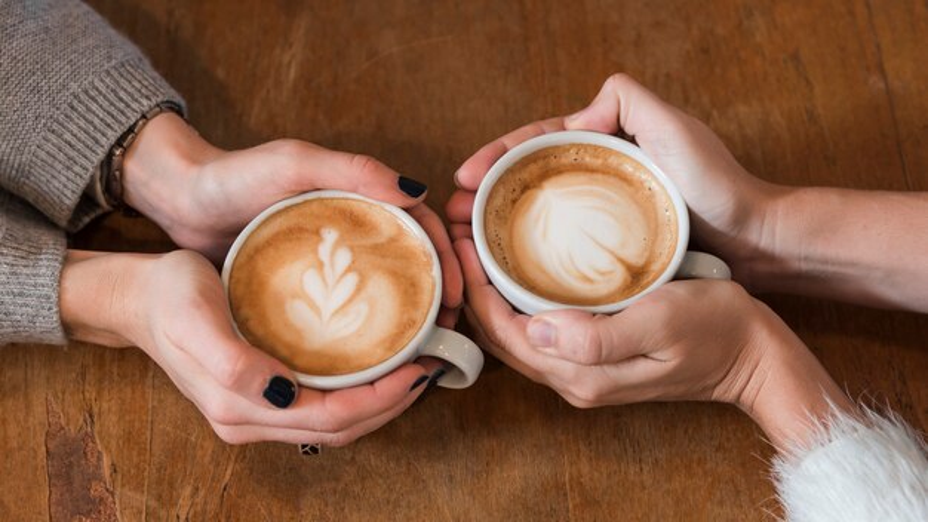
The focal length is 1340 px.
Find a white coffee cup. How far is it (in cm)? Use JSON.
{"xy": [418, 344], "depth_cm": 58.1}
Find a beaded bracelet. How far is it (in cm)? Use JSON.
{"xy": [120, 156], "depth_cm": 66.9}
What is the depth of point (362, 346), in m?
0.587
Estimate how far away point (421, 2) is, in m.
0.762
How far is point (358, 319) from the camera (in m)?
0.595
